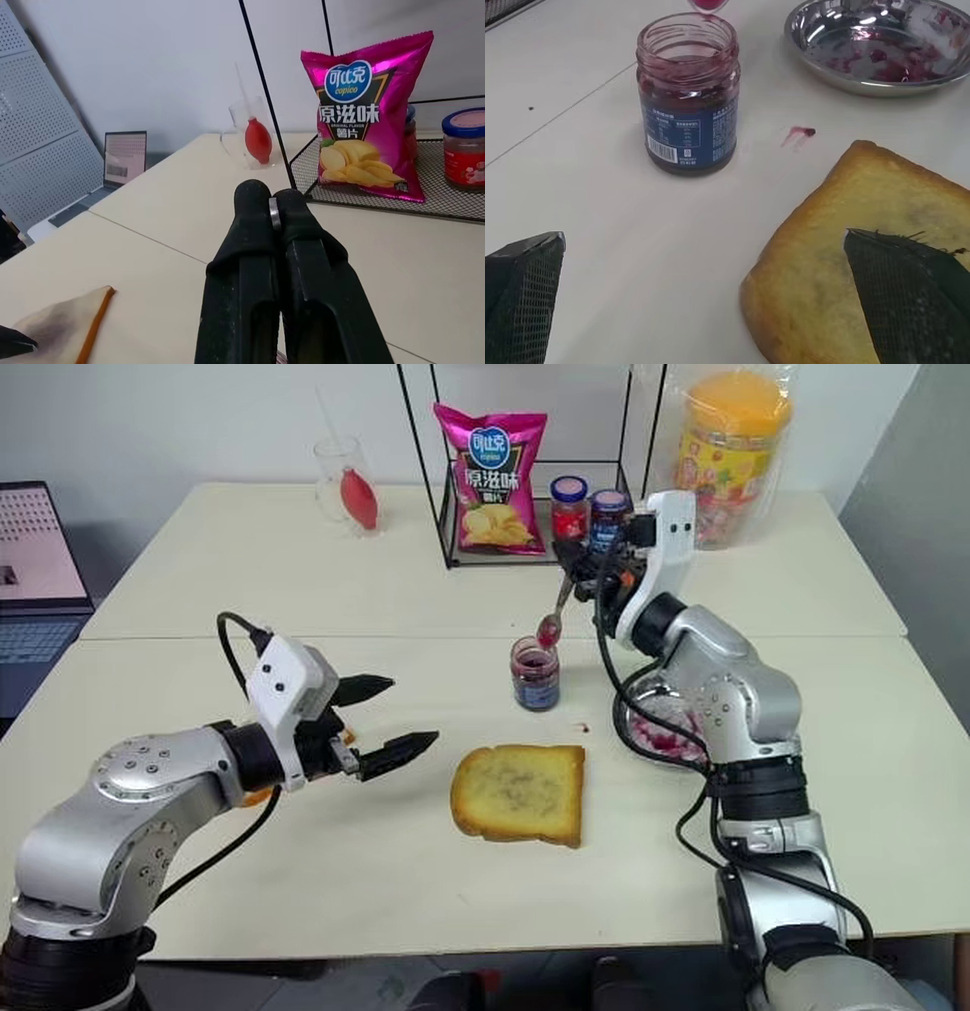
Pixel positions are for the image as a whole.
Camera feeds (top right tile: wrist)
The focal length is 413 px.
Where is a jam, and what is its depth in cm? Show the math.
Location: (689, 112)
Edge pixels: (688, 12), (688, 174)
Size in pixels = 174 − 12 = 162 px
Physical size ≈ 8.9 cm
Depth = focal length × physical size ÷ size in pixels = 413 × 8.9 ÷ 162 = 22.7 cm
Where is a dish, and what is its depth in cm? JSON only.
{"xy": [889, 39], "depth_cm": 33.2}
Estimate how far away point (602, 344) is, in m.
0.191
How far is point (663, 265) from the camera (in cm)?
21.6
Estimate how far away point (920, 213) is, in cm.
20.2
